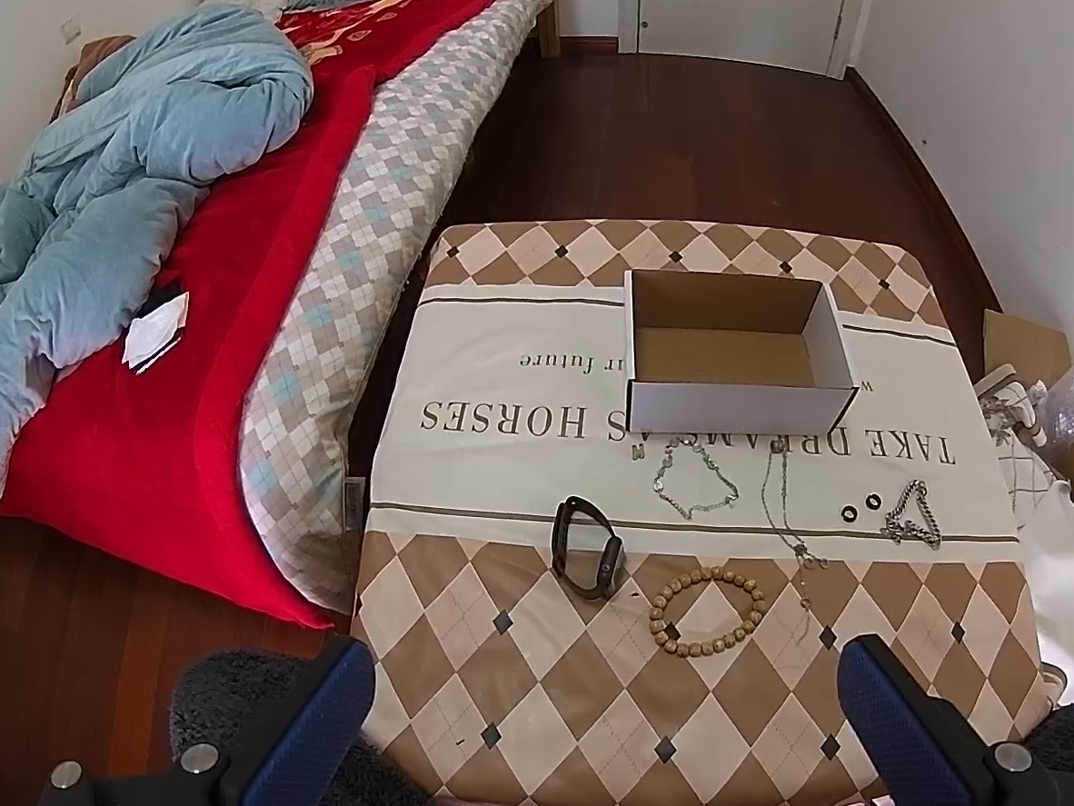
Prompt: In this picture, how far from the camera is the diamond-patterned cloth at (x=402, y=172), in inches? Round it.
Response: 25 in

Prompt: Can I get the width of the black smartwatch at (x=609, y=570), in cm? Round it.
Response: 5 cm

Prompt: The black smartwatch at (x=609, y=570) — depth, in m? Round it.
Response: 0.39 m

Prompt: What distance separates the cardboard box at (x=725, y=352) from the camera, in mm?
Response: 500 mm

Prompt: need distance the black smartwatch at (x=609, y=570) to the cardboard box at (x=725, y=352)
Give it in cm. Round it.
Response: 24 cm

